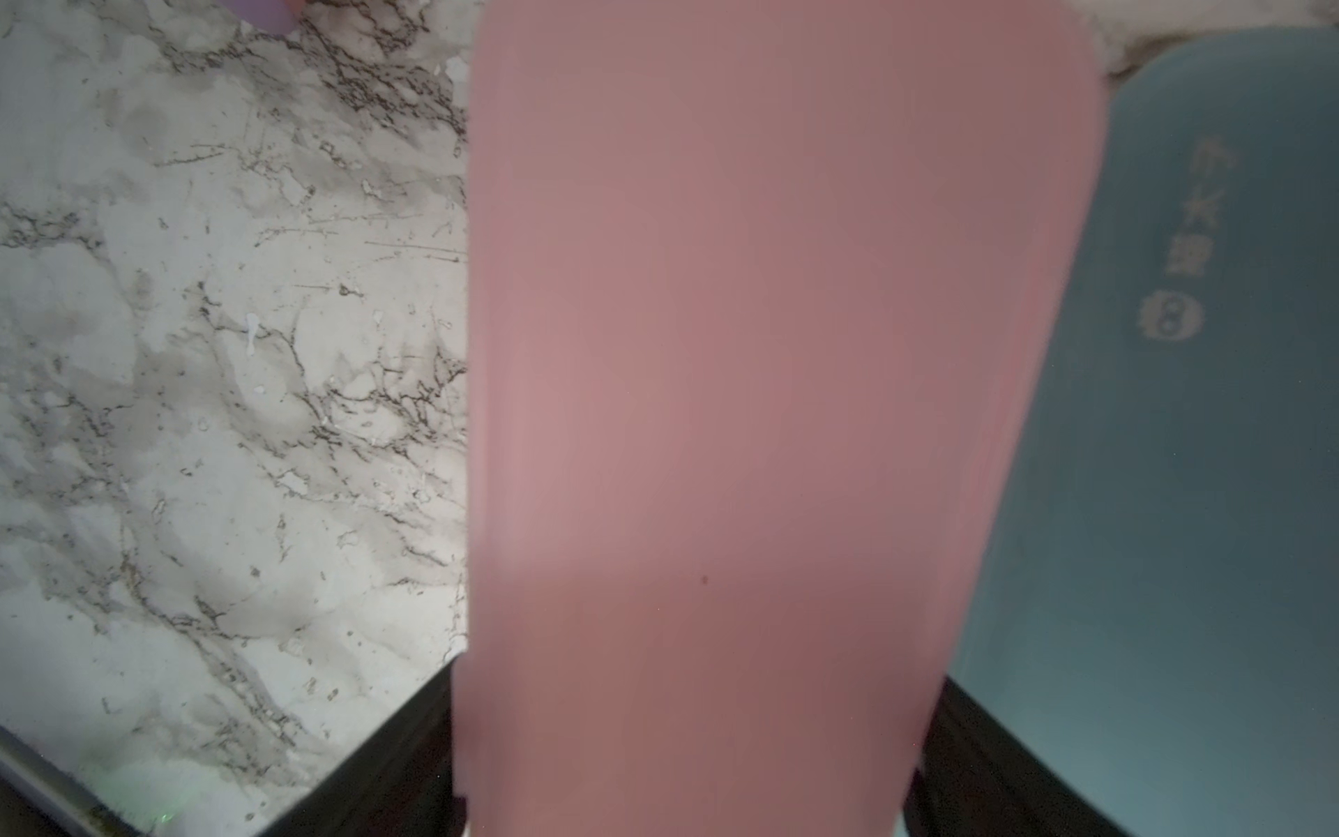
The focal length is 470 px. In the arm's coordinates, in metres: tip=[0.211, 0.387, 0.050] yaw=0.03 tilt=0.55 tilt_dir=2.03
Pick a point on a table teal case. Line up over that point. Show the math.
Table teal case: at (1194, 507)
Spot straight below the gripper: (727, 611)
Offset right in the image ≈ 0.107 m
Offset up in the image ≈ 0.033 m
Image right, in the arm's axes = (cos(yaw), sin(yaw)) = (cos(0.03), sin(0.03)) = (1.000, 0.030)
Image up, in the arm's axes = (-sin(yaw), cos(yaw)) = (-0.030, 1.000)
Move = offset right × image right + offset up × image up = 0.107 × (1.000, 0.030) + 0.033 × (-0.030, 1.000) = (0.106, 0.036) m
Target = tip + move = (0.211, 0.387) + (0.106, 0.036) = (0.317, 0.423) m
Distance to move = √(0.106² + 0.036²) = 0.112 m
Lined up before moving (within 0.02 m)? 0.112 ≥ 0.02, so no
